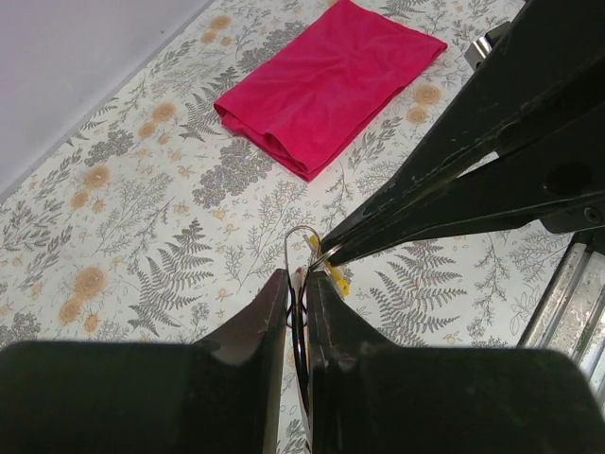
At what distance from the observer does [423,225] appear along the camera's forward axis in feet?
0.357

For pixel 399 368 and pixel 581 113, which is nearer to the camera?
pixel 399 368

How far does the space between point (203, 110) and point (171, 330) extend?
0.342 m

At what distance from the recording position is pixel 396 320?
1.327 feet

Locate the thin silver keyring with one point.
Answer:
(302,241)

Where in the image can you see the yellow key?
(337, 280)

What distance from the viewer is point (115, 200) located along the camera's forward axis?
53.1 centimetres

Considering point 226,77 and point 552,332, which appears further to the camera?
point 226,77

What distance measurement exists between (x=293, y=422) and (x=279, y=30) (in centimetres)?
60.3

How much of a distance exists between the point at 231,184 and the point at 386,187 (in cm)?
42.3

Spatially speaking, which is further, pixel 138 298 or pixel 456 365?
pixel 138 298

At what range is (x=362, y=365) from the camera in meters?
0.032

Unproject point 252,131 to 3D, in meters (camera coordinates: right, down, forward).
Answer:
(-0.075, -0.144, 0.527)

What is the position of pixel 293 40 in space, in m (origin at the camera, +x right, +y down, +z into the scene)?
(-0.019, -0.324, 0.616)

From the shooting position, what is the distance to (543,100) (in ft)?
0.263

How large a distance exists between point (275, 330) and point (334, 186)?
1.347 ft

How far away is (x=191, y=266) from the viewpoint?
469 mm

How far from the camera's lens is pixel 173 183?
528mm

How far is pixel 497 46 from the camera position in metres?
0.084
